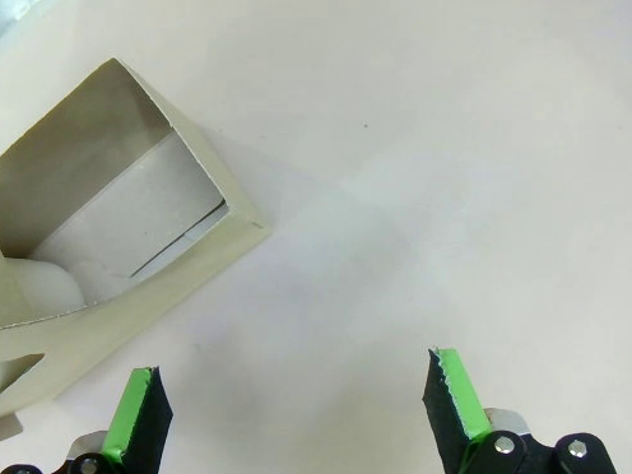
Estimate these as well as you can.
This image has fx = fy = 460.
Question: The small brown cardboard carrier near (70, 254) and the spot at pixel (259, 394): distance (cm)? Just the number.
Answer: 14.0

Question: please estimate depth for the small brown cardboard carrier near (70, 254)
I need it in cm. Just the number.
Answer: 25.2

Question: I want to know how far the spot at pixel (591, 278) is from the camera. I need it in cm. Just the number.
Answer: 23.0

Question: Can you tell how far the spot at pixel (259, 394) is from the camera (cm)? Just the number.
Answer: 23.5

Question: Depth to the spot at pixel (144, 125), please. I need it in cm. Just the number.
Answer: 22.7

